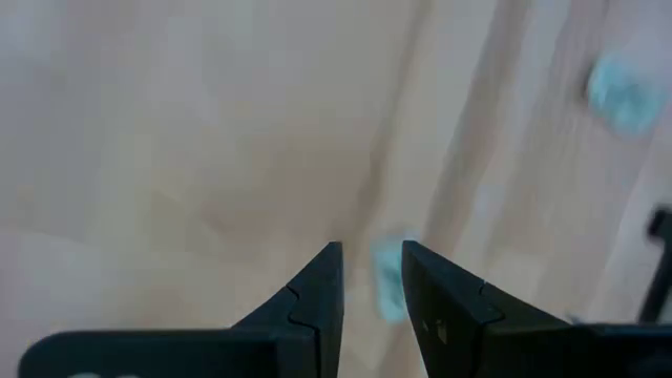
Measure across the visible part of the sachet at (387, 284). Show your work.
Real span ≈ 5.7 cm
Edge pixels: (384, 319), (393, 234)
Span in the image = √((393 - 384)² + (319 - 234)²) = 85 px
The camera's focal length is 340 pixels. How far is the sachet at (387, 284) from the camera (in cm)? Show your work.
Depth = focal length · real span / span in the image = 340 · 5.7 / 85 = 22.8 cm
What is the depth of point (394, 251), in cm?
21.6
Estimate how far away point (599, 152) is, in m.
0.226
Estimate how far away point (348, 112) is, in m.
0.200
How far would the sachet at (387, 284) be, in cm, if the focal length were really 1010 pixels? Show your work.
Depth = focal length · real span / span in the image = 1010 · 5.7 / 85 = 67.7 cm
